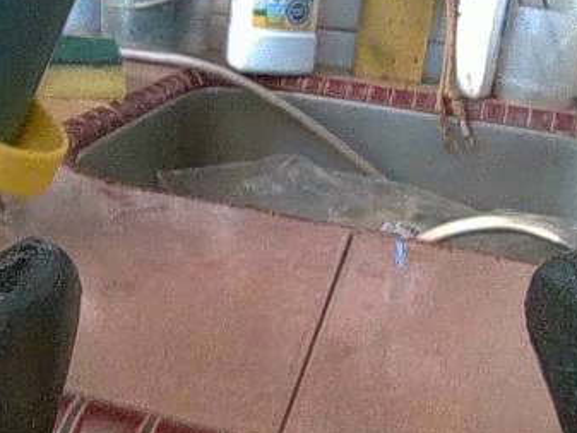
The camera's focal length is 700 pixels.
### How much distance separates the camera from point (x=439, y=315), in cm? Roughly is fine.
23

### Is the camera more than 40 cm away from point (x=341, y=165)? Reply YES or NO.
YES.

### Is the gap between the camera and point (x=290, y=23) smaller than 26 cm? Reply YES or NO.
NO.

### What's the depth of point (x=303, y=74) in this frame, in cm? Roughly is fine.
61

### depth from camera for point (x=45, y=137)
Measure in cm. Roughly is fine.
24

